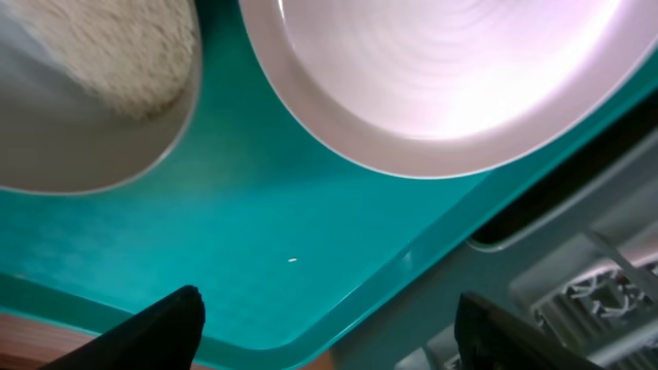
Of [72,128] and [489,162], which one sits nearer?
[72,128]

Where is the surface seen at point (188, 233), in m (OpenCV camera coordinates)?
(-0.087, 0.029, 0.205)

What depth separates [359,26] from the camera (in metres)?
0.147

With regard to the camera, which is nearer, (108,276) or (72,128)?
(72,128)

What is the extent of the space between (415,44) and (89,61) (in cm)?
14.1

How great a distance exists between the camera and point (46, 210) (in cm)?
18.6

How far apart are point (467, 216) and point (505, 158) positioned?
0.051 metres

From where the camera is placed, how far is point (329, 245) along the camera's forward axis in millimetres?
222

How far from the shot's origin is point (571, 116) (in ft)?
0.553

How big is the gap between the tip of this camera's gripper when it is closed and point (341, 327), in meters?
0.178

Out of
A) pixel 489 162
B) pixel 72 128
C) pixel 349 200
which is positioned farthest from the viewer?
pixel 349 200

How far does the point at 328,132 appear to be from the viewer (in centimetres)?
15.9

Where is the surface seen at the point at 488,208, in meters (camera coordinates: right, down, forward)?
(0.099, 0.014, 0.207)

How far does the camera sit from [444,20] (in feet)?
0.492

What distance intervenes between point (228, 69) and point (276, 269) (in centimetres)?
13.5

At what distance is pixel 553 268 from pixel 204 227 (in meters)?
0.197

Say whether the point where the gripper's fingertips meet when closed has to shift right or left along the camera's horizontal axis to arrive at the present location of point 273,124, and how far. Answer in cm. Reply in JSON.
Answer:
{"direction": "left", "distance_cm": 2.8}

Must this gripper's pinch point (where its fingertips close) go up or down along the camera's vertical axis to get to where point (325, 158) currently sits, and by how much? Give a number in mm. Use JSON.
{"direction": "up", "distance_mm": 49}

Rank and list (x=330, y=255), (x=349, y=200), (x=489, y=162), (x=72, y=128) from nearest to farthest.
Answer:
(x=72, y=128) → (x=489, y=162) → (x=349, y=200) → (x=330, y=255)

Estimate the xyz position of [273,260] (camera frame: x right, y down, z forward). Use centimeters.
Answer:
(-3.8, 5.0, 22.4)

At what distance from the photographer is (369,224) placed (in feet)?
0.709

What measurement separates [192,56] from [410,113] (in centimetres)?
10.5

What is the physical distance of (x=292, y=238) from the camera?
21.5cm

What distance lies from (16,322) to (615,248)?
1.225 ft

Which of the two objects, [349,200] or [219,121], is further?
[349,200]

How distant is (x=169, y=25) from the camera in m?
0.122

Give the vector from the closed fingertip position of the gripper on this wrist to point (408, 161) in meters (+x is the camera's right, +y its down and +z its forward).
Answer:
(0.042, -0.046, 0.080)
